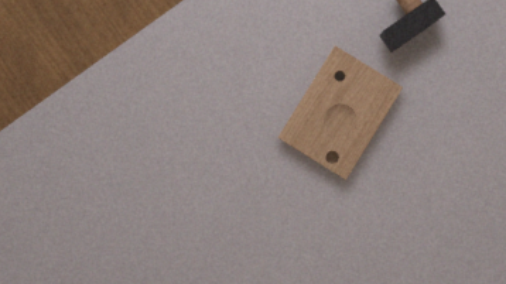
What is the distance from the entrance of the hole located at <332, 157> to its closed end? Approx. 1.3 cm.
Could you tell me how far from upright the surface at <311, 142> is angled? Approx. 90 degrees.
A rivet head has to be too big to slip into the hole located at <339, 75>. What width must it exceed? Approx. 1.1 cm.
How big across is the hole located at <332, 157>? Approx. 1.4 cm.
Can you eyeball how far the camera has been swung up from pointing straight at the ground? Approx. 7 degrees.
